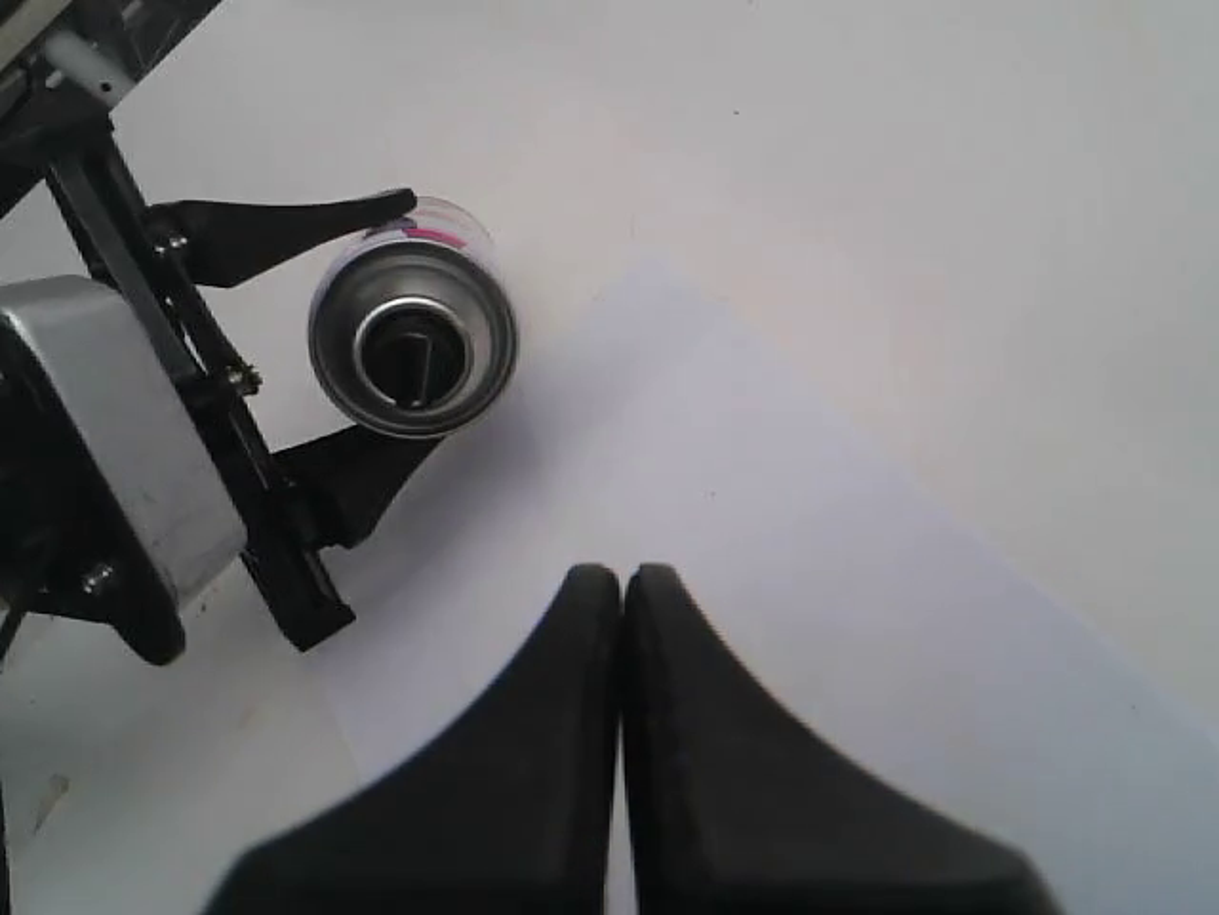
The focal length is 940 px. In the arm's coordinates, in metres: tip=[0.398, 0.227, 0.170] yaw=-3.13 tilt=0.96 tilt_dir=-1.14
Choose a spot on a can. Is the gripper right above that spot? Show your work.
Can: pixel (412, 319)
Where the gripper would land: (935, 821)
Offset right in the picture ≈ -0.091 m
Offset up in the picture ≈ 0.116 m
Picture right, in the arm's axes = (cos(yaw), sin(yaw)) = (cos(-3.13), sin(-3.13)) = (-1.000, -0.012)
Picture up, in the arm's axes = (-sin(yaw), cos(yaw)) = (0.012, -1.000)
Move = offset right × picture right + offset up × picture up = -0.091 × (-1.000, -0.012) + 0.116 × (0.012, -1.000) = (0.092, -0.115) m
Goal = tip + move = (0.398, 0.227) + (0.092, -0.115) = (0.490, 0.112) m
Length of the move = √(0.092² + (-0.115)²) = 0.147 m
Lined up (within 0.02 m)? 0.147 ≥ 0.02, so no
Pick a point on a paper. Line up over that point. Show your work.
Paper: pixel (661, 439)
Where the gripper would land: (935, 821)
Offset right in the picture ≈ -0.085 m
Offset up in the picture ≈ 0.144 m
Picture right, in the arm's axes = (cos(yaw), sin(yaw)) = (cos(-3.13), sin(-3.13)) = (-1.000, -0.012)
Picture up, in the arm's axes = (-sin(yaw), cos(yaw)) = (0.012, -1.000)
Move = offset right × picture right + offset up × picture up = -0.085 × (-1.000, -0.012) + 0.144 × (0.012, -1.000) = (0.087, -0.143) m
Goal = tip + move = (0.398, 0.227) + (0.087, -0.143) = (0.485, 0.084) m
Length of the move = √(0.087² + (-0.143)²) = 0.167 m
Lined up already (within 0.02 m)? 0.167 ≥ 0.02, so no
